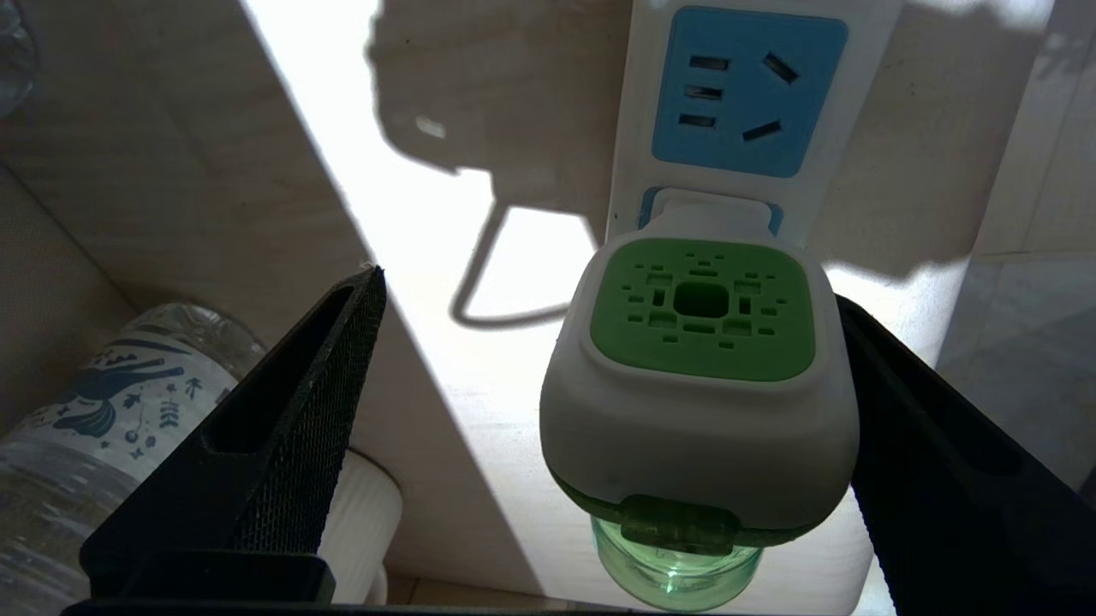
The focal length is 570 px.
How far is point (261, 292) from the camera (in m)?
0.244
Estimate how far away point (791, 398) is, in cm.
7.8
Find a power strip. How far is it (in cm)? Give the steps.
Position in the image: (747, 69)
Edges: (619, 113), (855, 122)
Size in the image = sqrt((855 - 619)^2 + (122 - 113)^2) = 236 px
True size ≈ 4.9 cm
Depth = focal length * true size / size in the image = 570 * 4.9 / 236 = 11.8 cm
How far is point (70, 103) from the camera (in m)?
0.194
